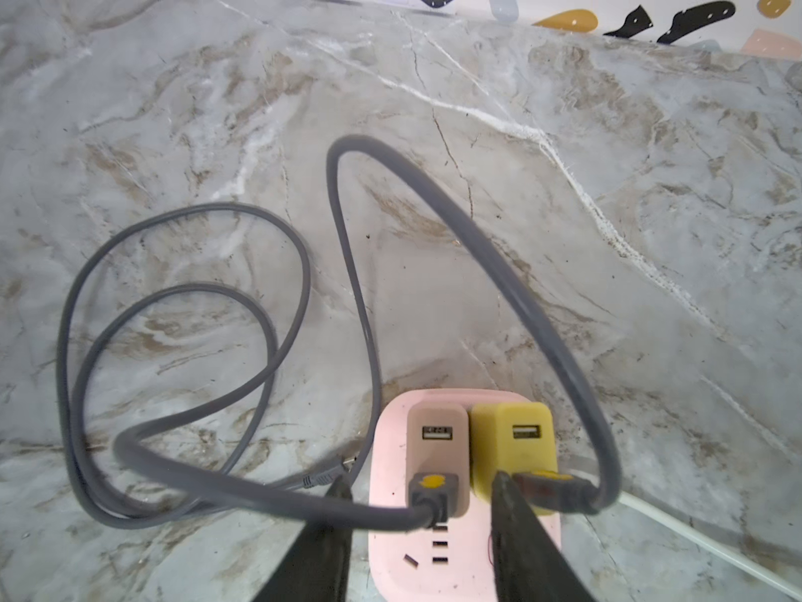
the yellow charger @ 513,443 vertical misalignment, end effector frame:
21 millimeters down
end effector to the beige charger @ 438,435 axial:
38 millimeters
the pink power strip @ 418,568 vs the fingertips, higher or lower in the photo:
Lower
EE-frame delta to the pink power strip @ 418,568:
3 millimeters to the left, 94 millimeters down, 29 millimeters forward
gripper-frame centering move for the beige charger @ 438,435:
5 millimeters to the right, 20 millimeters down
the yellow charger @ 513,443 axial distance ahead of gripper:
35 millimeters
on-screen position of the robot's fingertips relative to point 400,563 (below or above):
Above
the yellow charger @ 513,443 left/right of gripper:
Right
